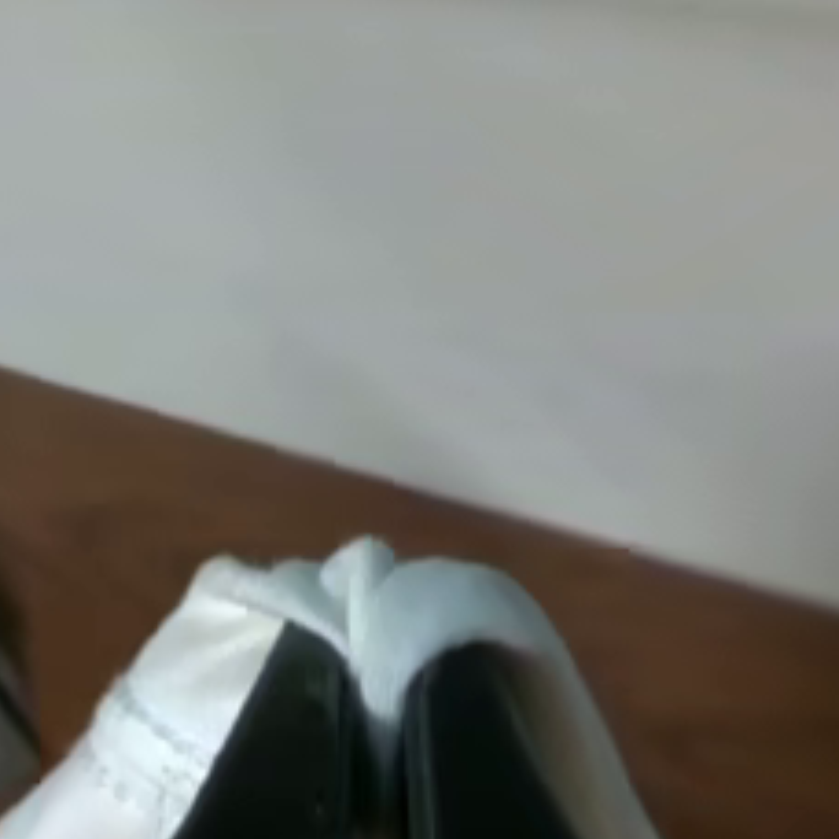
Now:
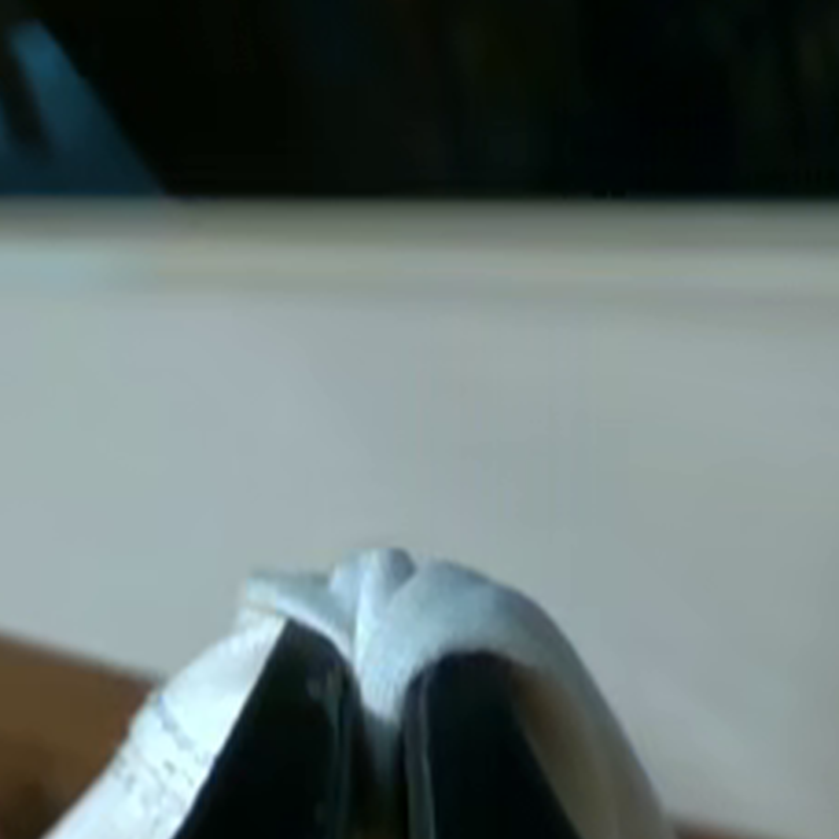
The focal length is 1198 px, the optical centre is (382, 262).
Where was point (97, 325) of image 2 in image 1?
out of view
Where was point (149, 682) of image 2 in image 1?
[18, 384]
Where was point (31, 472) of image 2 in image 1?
out of view
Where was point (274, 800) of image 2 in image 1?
on the gripper
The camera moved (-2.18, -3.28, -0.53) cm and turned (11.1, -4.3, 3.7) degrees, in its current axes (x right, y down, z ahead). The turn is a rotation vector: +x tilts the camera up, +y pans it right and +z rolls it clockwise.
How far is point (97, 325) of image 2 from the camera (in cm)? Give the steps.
Same point in image 1: out of view, so can't triangulate
Estimated depth ≈ 72.9 cm
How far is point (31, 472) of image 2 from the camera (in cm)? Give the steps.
Same point in image 1: out of view, so can't triangulate
Estimated depth ≈ 85.0 cm
